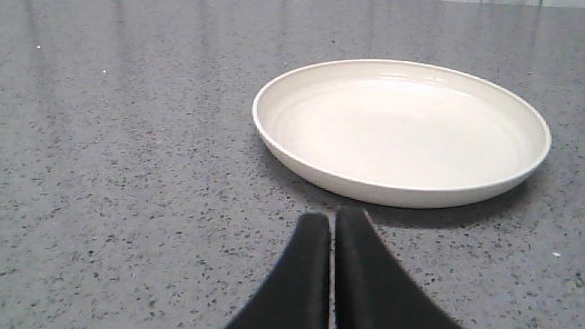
### How far ahead of the fingertips is the cream plate, measured along the gripper's pointing direction? Answer in a sentence.
In the gripper's forward direction, the gap from the tips to the cream plate measures 261 millimeters.

### From the jaws, how far left or right is the cream plate? Answer in a sentence.
The arm's lateral step to align the jaws with the cream plate is 56 millimeters right.

